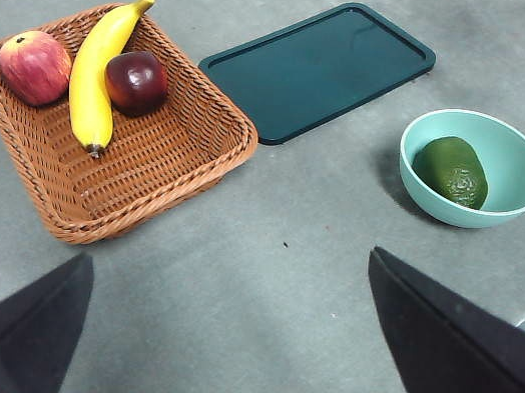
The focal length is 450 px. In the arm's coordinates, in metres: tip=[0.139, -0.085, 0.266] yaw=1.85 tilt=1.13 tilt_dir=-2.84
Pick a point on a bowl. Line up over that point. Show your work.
Bowl: pixel (515, 184)
Spot straight below the gripper: below the picture
Error right in the picture: about 0.247 m
Error up in the picture: about 0.206 m
Picture right, in the arm's axes = (cos(yaw), sin(yaw)) = (cos(1.85), sin(1.85)) = (-0.276, 0.961)
Picture up, in the arm's axes = (-sin(yaw), cos(yaw)) = (-0.961, -0.276)
Move = error right * picture right + error up * picture up = 0.247 * (-0.276, 0.961) + 0.206 * (-0.961, -0.276) = (-0.266, 0.181) m
Target = tip + move = (0.139, -0.085) + (-0.266, 0.181) = (-0.127, 0.096) m
Length of the move = sqrt((-0.266)^2 + 0.181^2) = 0.322 m
Lined up before the move (within 0.02 m)? 0.322 >= 0.02, so no
